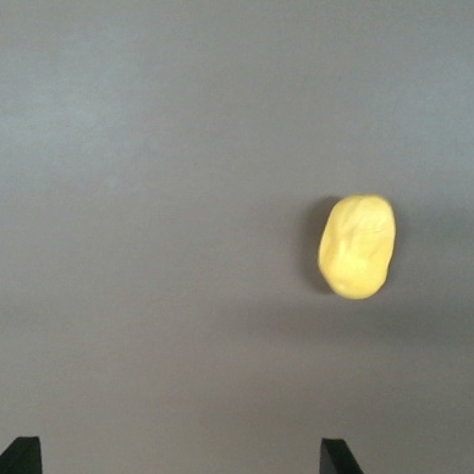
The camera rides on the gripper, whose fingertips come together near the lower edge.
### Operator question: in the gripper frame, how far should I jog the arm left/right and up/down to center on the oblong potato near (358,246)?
Go 12.7 centimeters right and 7.8 centimeters up.

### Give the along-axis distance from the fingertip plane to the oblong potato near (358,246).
Roughly 22.1 centimeters ahead of the tips.

